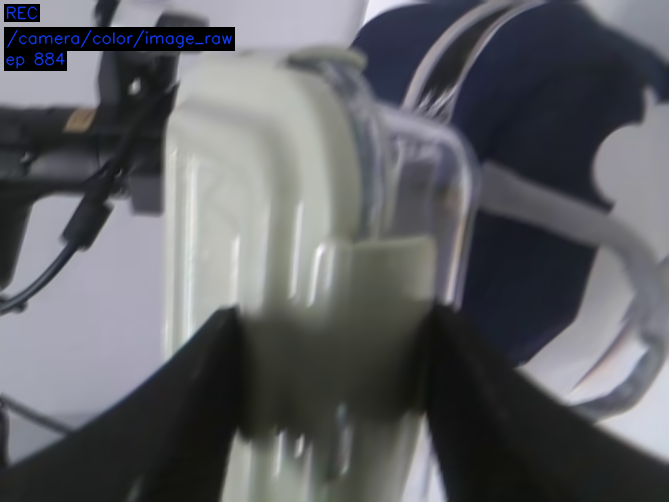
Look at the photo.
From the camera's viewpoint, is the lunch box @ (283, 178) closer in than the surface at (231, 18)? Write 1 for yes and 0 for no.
1
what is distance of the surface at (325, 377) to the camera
That's 0.097 metres.
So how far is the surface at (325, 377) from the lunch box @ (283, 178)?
About 0.039 metres, straight-line.
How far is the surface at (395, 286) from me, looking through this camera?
It's roughly 0.096 metres from the lens.
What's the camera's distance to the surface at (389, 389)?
I'd estimate 0.100 metres.
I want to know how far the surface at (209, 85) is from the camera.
Looks like 0.129 metres.
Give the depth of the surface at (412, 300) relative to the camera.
Its depth is about 0.099 metres.
